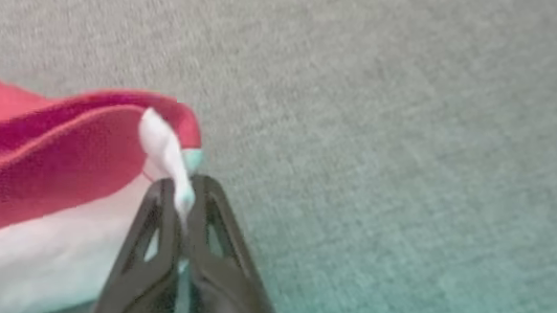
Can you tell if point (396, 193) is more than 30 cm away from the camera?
no

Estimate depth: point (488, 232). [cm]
Roughly 11.2 cm from the viewpoint.

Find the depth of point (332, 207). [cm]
11.8 cm.

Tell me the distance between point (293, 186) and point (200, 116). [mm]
Roughly 33 mm.

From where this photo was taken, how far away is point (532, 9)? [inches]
Roughly 5.9 in from the viewpoint.

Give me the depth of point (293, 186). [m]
The camera is 0.121 m from point (293, 186).

